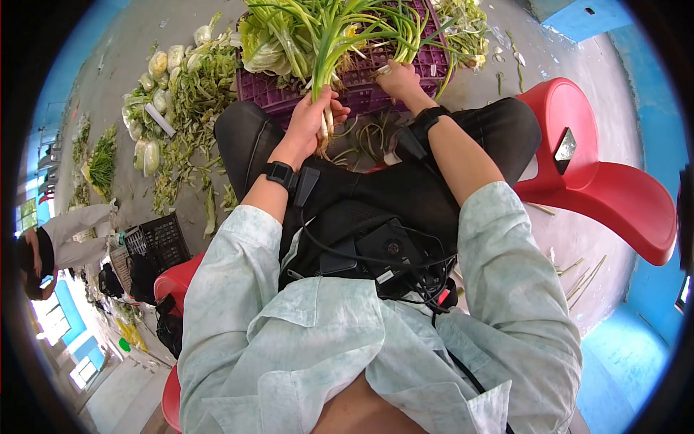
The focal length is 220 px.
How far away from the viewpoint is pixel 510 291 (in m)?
0.183

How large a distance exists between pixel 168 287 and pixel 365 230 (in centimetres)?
82.0

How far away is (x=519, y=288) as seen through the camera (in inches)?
7.07

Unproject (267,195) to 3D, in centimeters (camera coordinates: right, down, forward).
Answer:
(-13.9, -4.1, 32.9)

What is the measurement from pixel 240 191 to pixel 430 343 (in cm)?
41.6

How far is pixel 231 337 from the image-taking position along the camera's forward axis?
0.662ft

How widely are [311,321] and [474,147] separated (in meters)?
0.304

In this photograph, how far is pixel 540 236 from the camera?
0.938 metres

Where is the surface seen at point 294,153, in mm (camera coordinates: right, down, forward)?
(-104, -115, 354)

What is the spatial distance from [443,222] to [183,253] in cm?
137.4

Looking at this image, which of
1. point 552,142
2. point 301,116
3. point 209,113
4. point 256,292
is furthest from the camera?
point 209,113

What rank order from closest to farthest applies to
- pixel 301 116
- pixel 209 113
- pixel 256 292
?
pixel 256 292, pixel 301 116, pixel 209 113

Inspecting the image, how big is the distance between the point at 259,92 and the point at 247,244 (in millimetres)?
454

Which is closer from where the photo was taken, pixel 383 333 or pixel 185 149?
pixel 383 333

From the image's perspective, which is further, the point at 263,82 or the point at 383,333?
the point at 263,82

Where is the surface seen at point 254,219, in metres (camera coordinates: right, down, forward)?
(-0.149, -0.002, 0.304)

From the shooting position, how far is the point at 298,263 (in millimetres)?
349

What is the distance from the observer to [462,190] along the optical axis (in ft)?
0.968

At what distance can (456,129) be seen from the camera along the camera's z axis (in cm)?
28.7

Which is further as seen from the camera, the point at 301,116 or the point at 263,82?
the point at 263,82

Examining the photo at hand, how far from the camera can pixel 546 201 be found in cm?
58.8

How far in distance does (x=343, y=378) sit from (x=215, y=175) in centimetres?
111.5

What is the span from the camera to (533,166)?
53.3cm
